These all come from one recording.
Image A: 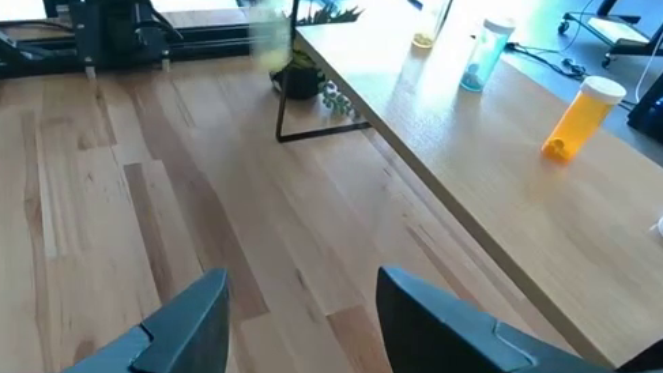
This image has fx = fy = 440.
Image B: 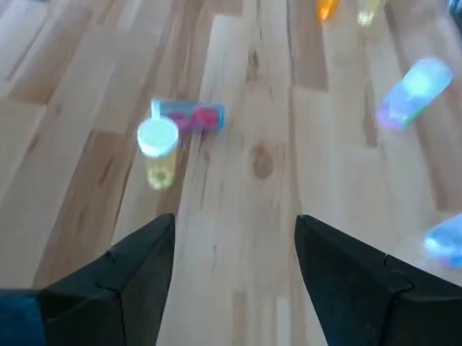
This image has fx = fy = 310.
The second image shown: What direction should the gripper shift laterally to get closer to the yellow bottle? Left
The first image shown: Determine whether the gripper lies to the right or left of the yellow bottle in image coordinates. Left
